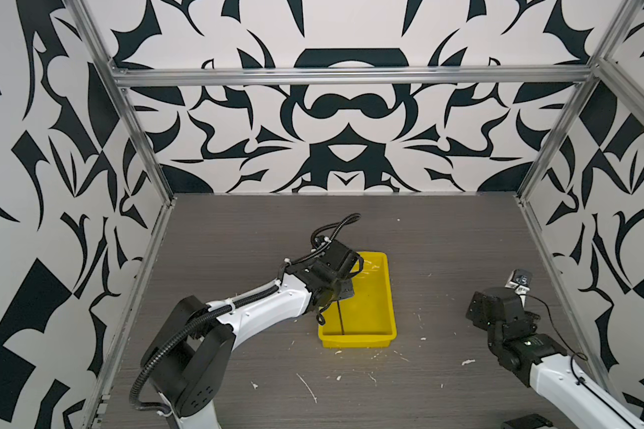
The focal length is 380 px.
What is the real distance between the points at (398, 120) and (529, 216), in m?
0.558
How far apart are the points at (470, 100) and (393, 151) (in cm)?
25.6
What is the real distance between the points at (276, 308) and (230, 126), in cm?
69.8
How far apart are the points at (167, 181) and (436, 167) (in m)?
0.879
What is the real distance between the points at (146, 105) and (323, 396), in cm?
88.0
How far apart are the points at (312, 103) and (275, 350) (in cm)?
66.1
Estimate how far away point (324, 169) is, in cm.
120.9
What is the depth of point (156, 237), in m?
1.198
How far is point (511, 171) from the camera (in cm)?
121.5
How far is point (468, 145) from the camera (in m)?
1.148
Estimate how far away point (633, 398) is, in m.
0.839
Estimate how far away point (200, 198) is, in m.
1.253
